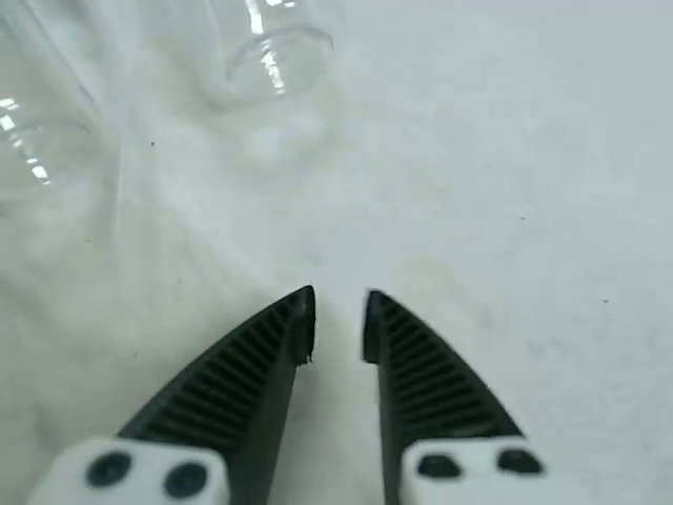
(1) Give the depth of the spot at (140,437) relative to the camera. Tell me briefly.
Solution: Approximately 81 millimetres.
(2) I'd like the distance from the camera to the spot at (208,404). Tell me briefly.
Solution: Depth: 92 millimetres.
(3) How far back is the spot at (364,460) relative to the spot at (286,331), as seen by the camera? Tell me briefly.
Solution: Around 30 millimetres deeper.
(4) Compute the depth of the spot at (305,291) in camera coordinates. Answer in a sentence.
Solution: I'd estimate 132 millimetres.
